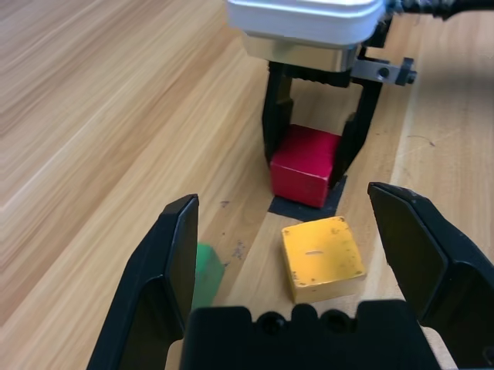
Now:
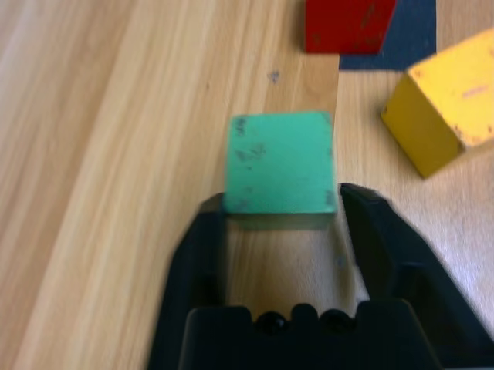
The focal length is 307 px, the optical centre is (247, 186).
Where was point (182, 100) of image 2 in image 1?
[161, 204]
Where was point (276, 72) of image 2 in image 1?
[227, 202]
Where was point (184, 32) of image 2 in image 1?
[181, 159]
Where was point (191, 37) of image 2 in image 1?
[183, 163]
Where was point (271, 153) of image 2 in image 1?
hidden
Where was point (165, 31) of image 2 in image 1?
[169, 155]
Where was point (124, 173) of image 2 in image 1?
[104, 243]
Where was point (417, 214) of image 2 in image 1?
hidden
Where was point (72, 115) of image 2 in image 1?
[89, 193]
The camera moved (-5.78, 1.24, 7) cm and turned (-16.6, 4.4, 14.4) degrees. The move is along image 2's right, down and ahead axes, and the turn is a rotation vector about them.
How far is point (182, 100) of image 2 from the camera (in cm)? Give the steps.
Match in image 1: (161, 204)
Lens distortion: small
Without the rotation = (161, 204) rotated by (16.6, -4.4, -14.4) degrees = (130, 139)
Parallax in x = 130 − 182 = -52 px
Pixels from centre = 130 − 247 = -117 px
Depth = (focal length × move right − pixels from centre × move ahead) ÷ parallax = (307 × (-5.78) − (-117) × 7) ÷ (-52) = (-1774.46 − (-819)) ÷ (-52) = -955.46 ÷ (-52) = 18.4 cm
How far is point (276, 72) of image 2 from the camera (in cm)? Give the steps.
Match in image 1: (227, 202)
Lens distortion: small
Without the rotation = (227, 202) rotated by (16.6, -4.4, -14.4) degrees = (196, 120)
Parallax in x = 196 − 276 = -80 px
Pixels from centre = 196 − 247 = -51 px
Depth = (focal length × move right − pixels from centre × move ahead) ÷ parallax = (307 × (-5.78) − (-51) × 7) ÷ (-80) = (-1774.46 − (-357)) ÷ (-80) = -1417.46 ÷ (-80) = 17.7 cm
